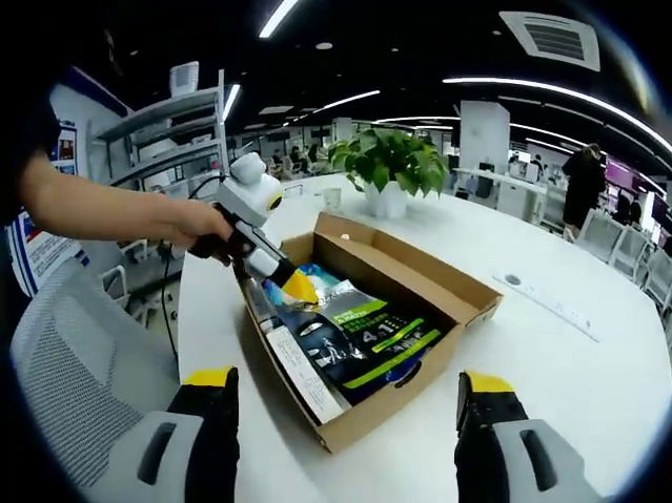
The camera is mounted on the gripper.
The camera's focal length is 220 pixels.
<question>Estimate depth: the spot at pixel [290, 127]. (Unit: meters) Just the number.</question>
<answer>5.786</answer>
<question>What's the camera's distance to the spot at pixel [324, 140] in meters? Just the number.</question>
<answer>5.968</answer>
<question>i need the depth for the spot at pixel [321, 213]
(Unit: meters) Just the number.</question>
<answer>0.392</answer>
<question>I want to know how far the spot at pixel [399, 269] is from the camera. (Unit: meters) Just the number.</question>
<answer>0.361</answer>
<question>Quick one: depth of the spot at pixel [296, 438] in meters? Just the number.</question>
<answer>0.158</answer>
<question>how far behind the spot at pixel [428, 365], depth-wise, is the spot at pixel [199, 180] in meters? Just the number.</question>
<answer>1.616</answer>
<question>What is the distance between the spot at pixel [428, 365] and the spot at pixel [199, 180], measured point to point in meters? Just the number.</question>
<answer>2.277</answer>
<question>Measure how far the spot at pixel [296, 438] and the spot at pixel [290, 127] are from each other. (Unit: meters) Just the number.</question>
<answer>6.962</answer>
